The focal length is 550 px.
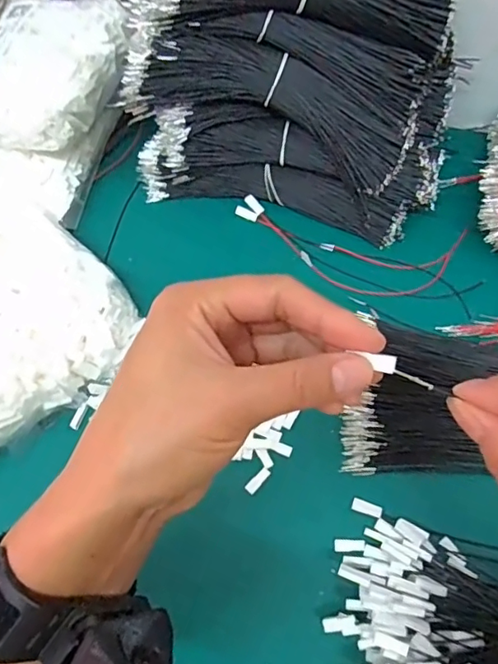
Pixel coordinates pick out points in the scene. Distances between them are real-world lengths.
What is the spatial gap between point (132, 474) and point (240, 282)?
0.082 meters

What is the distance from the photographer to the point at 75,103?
43.3 cm

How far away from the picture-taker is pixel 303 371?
0.205m

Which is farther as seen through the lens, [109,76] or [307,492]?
[109,76]

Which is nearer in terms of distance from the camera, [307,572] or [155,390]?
[155,390]

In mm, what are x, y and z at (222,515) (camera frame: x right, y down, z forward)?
(-17, 122, 370)

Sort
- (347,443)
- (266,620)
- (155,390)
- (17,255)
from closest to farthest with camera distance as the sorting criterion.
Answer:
(155,390) < (266,620) < (347,443) < (17,255)

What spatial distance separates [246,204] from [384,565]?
30.3cm

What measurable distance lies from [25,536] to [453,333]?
1.070 feet

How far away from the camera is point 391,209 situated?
437 millimetres

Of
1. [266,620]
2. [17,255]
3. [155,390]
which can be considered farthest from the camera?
[17,255]

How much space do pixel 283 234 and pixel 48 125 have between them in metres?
0.204

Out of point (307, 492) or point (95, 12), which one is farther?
point (95, 12)

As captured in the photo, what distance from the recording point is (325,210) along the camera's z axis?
18.20 inches

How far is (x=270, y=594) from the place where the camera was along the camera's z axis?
1.152 feet

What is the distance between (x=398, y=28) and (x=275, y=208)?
0.542 feet

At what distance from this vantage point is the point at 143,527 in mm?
218

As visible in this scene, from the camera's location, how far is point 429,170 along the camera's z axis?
17.47 inches

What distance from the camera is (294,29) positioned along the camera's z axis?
1.359ft

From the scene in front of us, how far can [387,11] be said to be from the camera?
40.6 cm

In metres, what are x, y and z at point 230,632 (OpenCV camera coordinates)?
(-0.011, 0.185, 0.343)

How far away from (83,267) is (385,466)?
0.267 m

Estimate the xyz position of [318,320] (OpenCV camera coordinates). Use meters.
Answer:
(0.027, -0.004, 0.212)
